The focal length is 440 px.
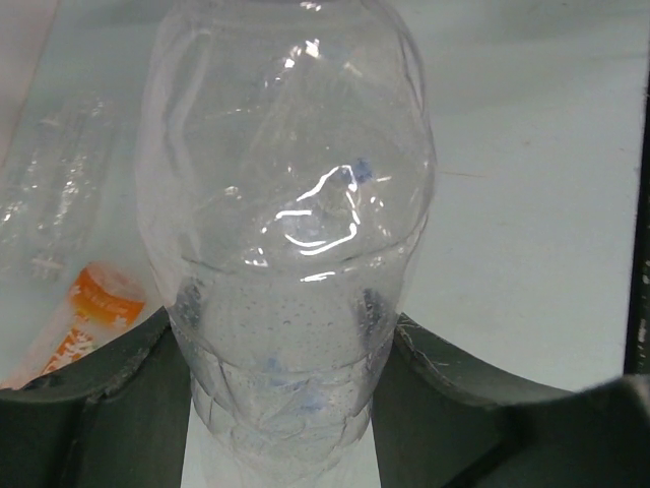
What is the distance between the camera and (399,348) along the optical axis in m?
0.095

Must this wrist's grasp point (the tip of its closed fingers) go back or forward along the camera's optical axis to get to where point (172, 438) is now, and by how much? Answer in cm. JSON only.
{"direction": "back", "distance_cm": 5.1}

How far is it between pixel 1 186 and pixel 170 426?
629mm

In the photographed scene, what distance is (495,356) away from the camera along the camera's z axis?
0.315m

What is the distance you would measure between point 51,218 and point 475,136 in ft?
1.398

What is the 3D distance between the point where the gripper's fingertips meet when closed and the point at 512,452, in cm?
10.2

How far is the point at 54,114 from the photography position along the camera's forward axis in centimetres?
51.1

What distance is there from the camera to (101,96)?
52.3 cm

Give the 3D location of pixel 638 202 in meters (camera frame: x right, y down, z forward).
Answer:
(0.211, -0.028, 0.311)

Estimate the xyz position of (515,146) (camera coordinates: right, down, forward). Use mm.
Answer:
(145, -74, 346)

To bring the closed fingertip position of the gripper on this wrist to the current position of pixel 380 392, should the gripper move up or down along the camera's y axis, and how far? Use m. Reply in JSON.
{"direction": "down", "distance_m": 0.022}

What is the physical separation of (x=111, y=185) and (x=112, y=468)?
1.561ft

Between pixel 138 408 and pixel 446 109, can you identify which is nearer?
pixel 138 408

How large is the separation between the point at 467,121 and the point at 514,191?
7.0 cm

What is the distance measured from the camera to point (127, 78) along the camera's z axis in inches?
20.27

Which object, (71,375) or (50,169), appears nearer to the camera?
(71,375)

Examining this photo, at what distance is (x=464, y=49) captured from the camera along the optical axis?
379 mm

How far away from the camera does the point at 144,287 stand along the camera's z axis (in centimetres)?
42.8

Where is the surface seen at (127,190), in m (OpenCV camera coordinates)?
(-0.220, -0.059, 0.469)

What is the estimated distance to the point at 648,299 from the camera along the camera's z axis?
29.4cm

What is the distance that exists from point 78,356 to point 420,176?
13.42 inches

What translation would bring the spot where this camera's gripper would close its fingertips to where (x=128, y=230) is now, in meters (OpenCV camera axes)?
(-0.198, -0.033, 0.306)

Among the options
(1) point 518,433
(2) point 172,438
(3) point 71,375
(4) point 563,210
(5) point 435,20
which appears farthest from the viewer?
(5) point 435,20

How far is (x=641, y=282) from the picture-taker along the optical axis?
29.9 centimetres

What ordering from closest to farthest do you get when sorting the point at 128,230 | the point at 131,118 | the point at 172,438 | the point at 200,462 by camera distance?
the point at 172,438, the point at 200,462, the point at 128,230, the point at 131,118

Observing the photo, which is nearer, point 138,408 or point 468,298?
point 138,408

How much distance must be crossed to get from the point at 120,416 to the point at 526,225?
1.048ft
